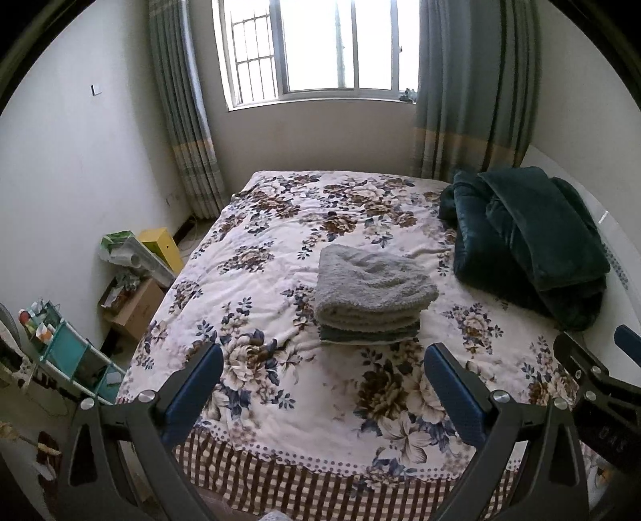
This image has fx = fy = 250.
Point to the bed, then give the depth in millimeters. -> <289, 405>, 590 millimetres
For the log: distance between point <413, 186> and point <349, 132>? -> 615 millimetres
